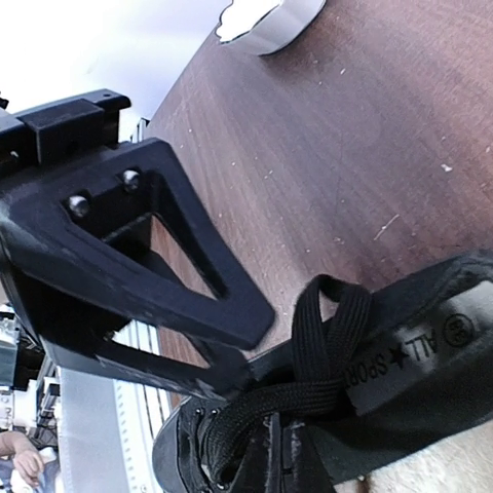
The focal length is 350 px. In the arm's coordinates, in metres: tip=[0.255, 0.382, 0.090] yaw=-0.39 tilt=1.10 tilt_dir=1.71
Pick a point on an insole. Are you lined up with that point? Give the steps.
Insole: pixel (405, 354)
Where the gripper would land, going straight down: (325, 426)
Offset right in the picture ≈ 0.014 m
Offset up in the picture ≈ 0.025 m
Picture right, in the arm's axes = (cos(yaw), sin(yaw)) = (cos(-0.39), sin(-0.39)) = (0.925, -0.380)
Picture up, in the arm's axes = (-sin(yaw), cos(yaw)) = (0.380, 0.925)
Move = offset right × picture right + offset up × picture up = 0.014 × (0.925, -0.380) + 0.025 × (0.380, 0.925) = (0.022, 0.018) m
New position = tip + move = (0.255, 0.382) + (0.022, 0.018) = (0.277, 0.400) m
Length of the move = √(0.022² + 0.018²) = 0.028 m
Lined up (within 0.02 m)? 0.028 ≥ 0.02, so no
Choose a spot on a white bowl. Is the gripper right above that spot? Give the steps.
White bowl: pixel (256, 26)
Where the gripper would land, going straight down: (325, 426)
Offset right in the picture ≈ -0.043 m
Offset up in the picture ≈ 0.298 m
Picture right, in the arm's axes = (cos(yaw), sin(yaw)) = (cos(-0.39), sin(-0.39)) = (0.925, -0.380)
Picture up, in the arm's axes = (-sin(yaw), cos(yaw)) = (0.380, 0.925)
Move = offset right × picture right + offset up × picture up = -0.043 × (0.925, -0.380) + 0.298 × (0.380, 0.925) = (0.073, 0.292) m
New position = tip + move = (0.255, 0.382) + (0.073, 0.292) = (0.328, 0.674) m
Length of the move = √(0.073² + 0.292²) = 0.301 m
Lined up (within 0.02 m)? 0.301 ≥ 0.02, so no
